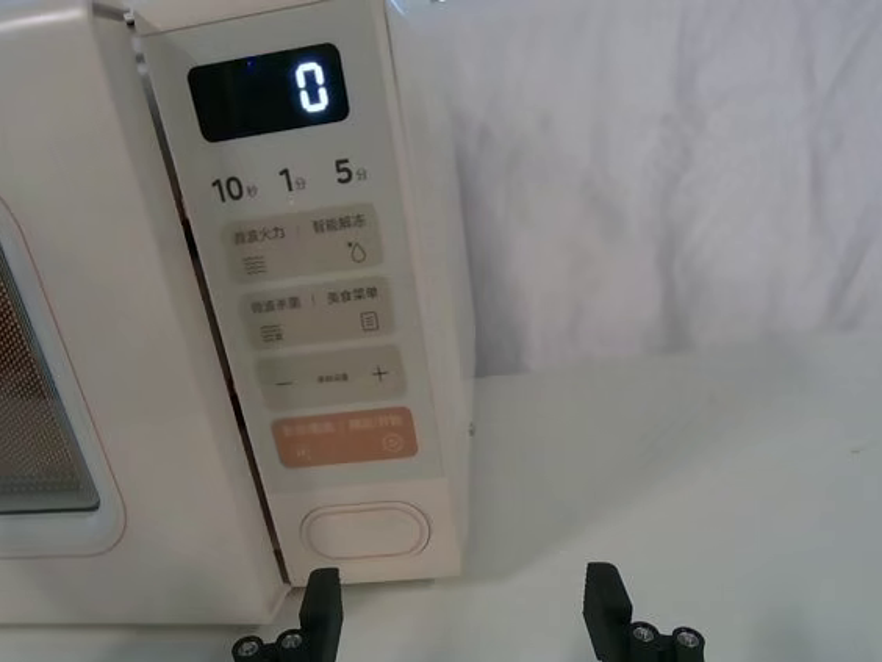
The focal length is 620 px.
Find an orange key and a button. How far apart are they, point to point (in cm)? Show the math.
Orange key: at (341, 438), depth ≈ 25.0 cm
Button: at (368, 532), depth ≈ 26.7 cm
Gap across the image ≈ 4.3 cm
Depth gap = 26.7 - 25.0 = 1.7 cm
Distance = √(gap across the image² + depth gap²) = √(4.3² + 1.7²) = 4.6 cm
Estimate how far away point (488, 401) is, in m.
0.476
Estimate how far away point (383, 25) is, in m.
0.198
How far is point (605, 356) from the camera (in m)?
0.593
